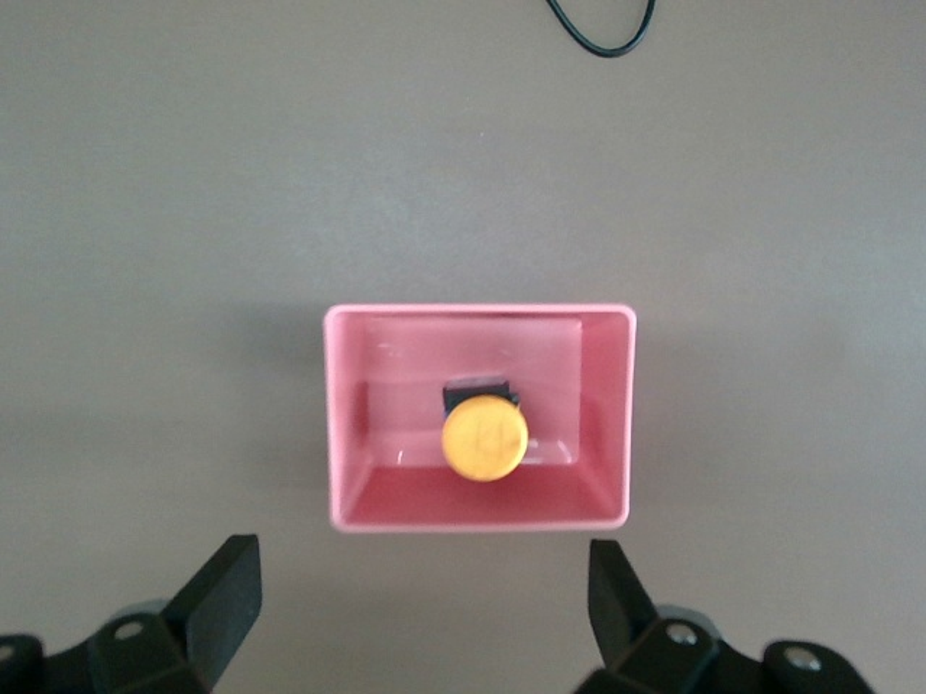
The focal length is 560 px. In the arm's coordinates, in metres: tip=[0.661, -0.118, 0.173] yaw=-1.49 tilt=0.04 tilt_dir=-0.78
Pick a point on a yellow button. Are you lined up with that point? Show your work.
Yellow button: pixel (483, 440)
Spot straight below the gripper: (437, 422)
Gap right in the picture ≈ 0.023 m
Gap up in the picture ≈ 0.009 m (measured in the arm's xy plane; from this camera angle, the point appears below the landing spot)
Picture right, in the arm's axes = (cos(yaw), sin(yaw)) = (cos(-1.49), sin(-1.49)) = (0.081, -0.997)
Picture up, in the arm's axes = (-sin(yaw), cos(yaw)) = (0.997, 0.081)
Move = gap right × picture right + gap up × picture up = 0.023 × (0.081, -0.997) + 0.009 × (0.997, 0.081) = (0.011, -0.022) m
Goal = tip + move = (0.661, -0.118) + (0.011, -0.022) = (0.672, -0.140) m
Length of the move = √(0.011² + (-0.022)²) = 0.025 m
Lined up (within 0.02 m)? 0.025 ≥ 0.02, so no
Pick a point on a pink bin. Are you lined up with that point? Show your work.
Pink bin: pixel (565, 354)
Spot straight below the gripper: (437, 422)
Gap right in the picture ≈ 0.076 m
Gap up in the picture ≈ 0.040 m
Picture right, in the arm's axes = (cos(yaw), sin(yaw)) = (cos(-1.49), sin(-1.49)) = (0.081, -0.997)
Picture up, in the arm's axes = (-sin(yaw), cos(yaw)) = (0.997, 0.081)
Move = gap right × picture right + gap up × picture up = 0.076 × (0.081, -0.997) + 0.040 × (0.997, 0.081) = (0.046, -0.073) m
Goal = tip + move = (0.661, -0.118) + (0.046, -0.073) = (0.707, -0.191) m
Length of the move = √(0.046² + (-0.073)²) = 0.086 m
Lined up (within 0.02 m)? 0.086 ≥ 0.02, so no
